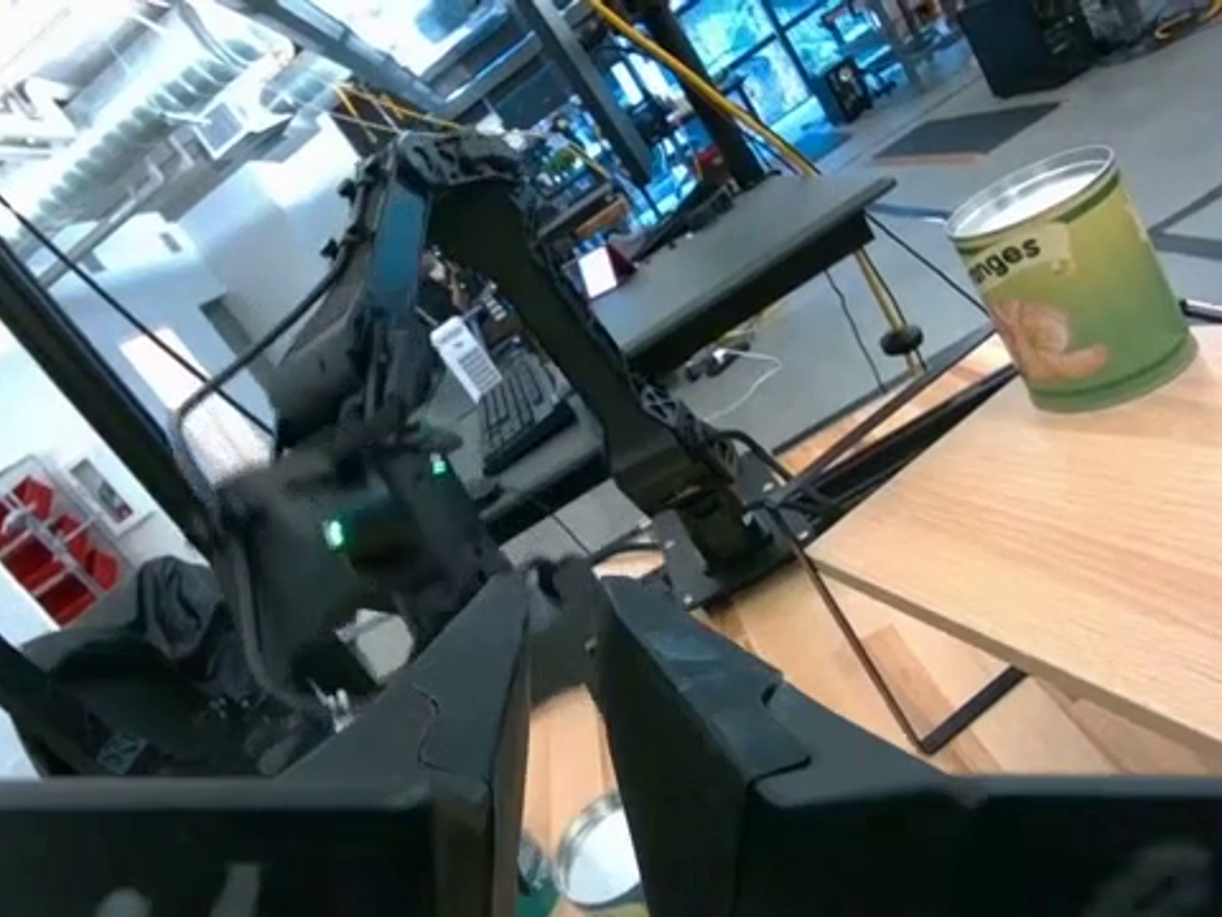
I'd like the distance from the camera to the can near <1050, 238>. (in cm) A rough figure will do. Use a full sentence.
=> Measured from the camera, the can near <1050, 238> is 35 cm away.
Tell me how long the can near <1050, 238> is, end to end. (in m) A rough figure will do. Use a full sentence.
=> Measured along its longest side, the can near <1050, 238> is about 0.12 m.
